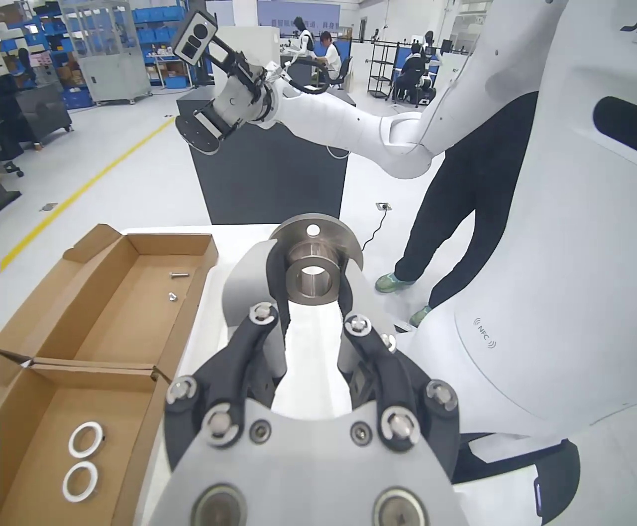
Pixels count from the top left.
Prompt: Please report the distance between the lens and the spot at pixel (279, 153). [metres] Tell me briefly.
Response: Roughly 1.08 metres from the viewpoint.

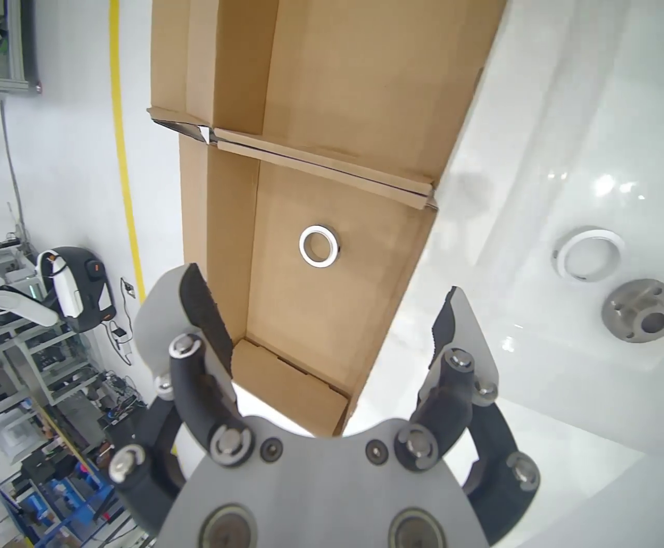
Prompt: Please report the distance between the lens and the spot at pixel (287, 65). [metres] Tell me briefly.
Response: Roughly 0.24 metres from the viewpoint.

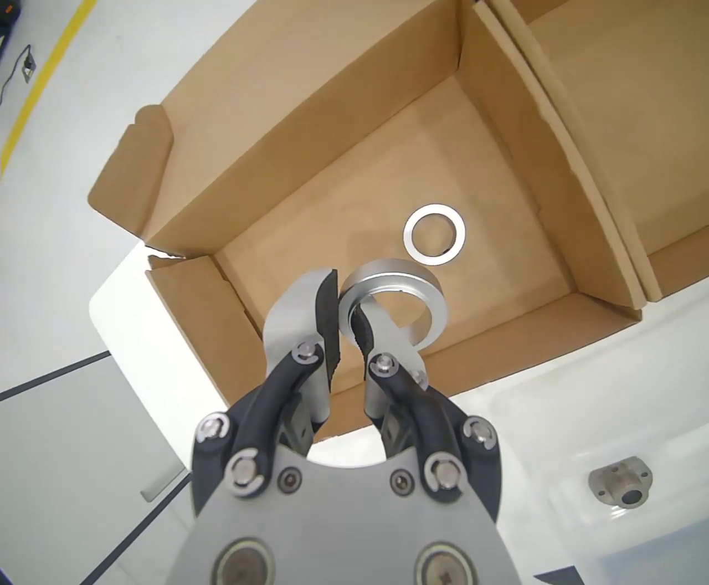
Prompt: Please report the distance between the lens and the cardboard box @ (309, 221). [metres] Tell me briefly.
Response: Roughly 0.26 metres from the viewpoint.

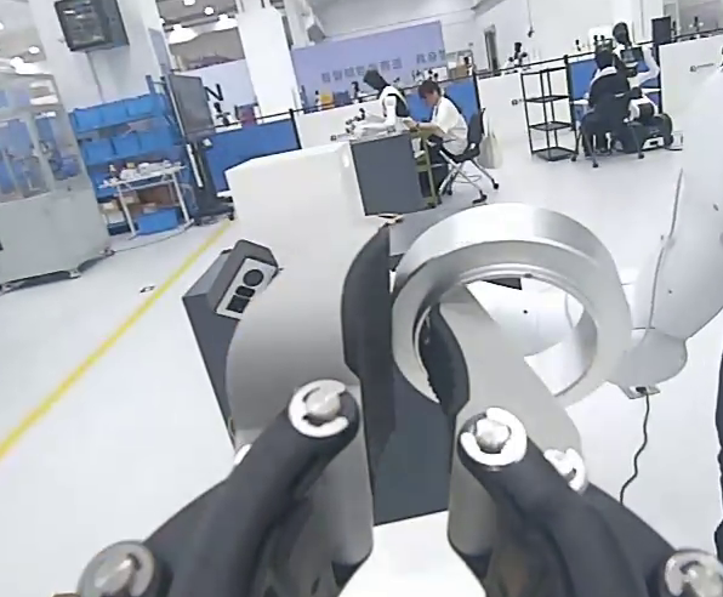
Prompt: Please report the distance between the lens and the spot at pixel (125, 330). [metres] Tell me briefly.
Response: Roughly 4.07 metres from the viewpoint.

